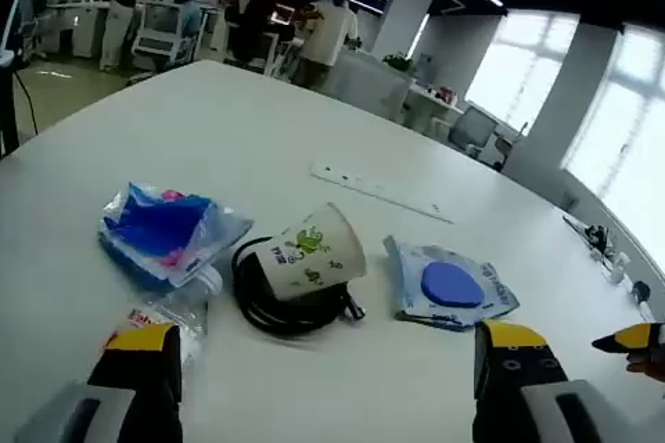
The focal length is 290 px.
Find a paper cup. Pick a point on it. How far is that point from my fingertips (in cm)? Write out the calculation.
Where the fingertips would meet: at (322, 310), depth ≈ 12.4 cm
Paper cup: at (316, 254), depth ≈ 22.9 cm
Ahead = object depth - fingertip depth = 22.9 - 12.4 = 10.5 cm
Right of the fingertips ≈ -0.7 cm
Down from the fingertips ≈ -0.6 cm
Total distance = √(ahead² + right² + down²) = √(10.5² + (-0.7)² + (-0.6)²) = 10.5 cm
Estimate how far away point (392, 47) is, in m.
5.108
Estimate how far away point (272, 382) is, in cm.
18.8
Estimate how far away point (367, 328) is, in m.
0.265
